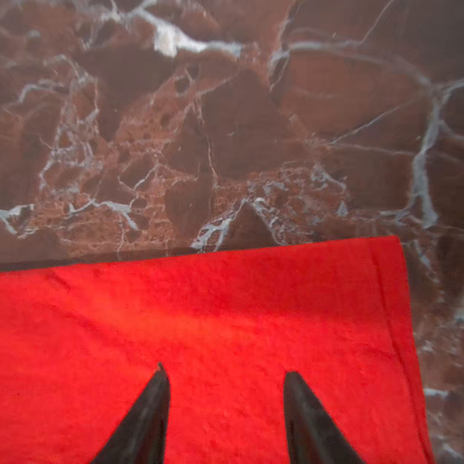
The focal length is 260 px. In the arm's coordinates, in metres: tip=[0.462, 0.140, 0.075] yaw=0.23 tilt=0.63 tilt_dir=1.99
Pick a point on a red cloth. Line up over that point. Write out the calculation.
Red cloth: pixel (9, 363)
Where the gripper would land: (236, 339)
Gap right in the picture ≈ -0.148 m
Gap up in the picture ≈ -0.017 m
Picture right, in the arm's axes = (cos(yaw), sin(yaw)) = (cos(0.23), sin(0.23)) = (0.974, 0.228)
Picture up, in the arm's axes = (-sin(yaw), cos(yaw)) = (-0.228, 0.974)
Move = gap right × picture right + gap up × picture up = -0.148 × (0.974, 0.228) + (-0.017) × (-0.228, 0.974) = (-0.140, -0.050) m
Goal = tip + move = (0.462, 0.140) + (-0.140, -0.050) = (0.322, 0.090) m
Distance to move = √((-0.140)² + (-0.050)²) = 0.149 m
Lined up before moving (within 0.02 m)? 0.149 ≥ 0.02, so no
